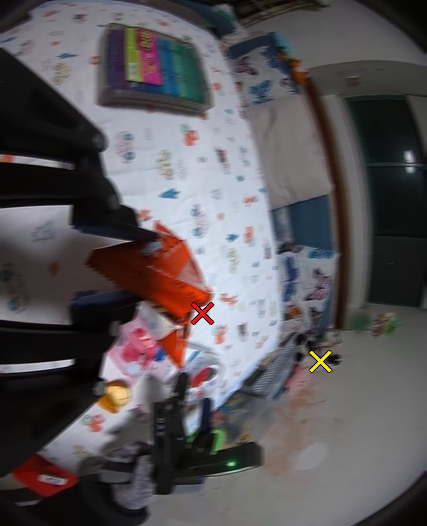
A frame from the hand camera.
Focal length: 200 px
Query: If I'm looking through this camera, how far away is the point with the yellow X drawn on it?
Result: 1.078m
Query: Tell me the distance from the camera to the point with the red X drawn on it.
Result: 0.345m
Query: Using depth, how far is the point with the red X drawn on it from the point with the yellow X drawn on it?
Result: 1.218m
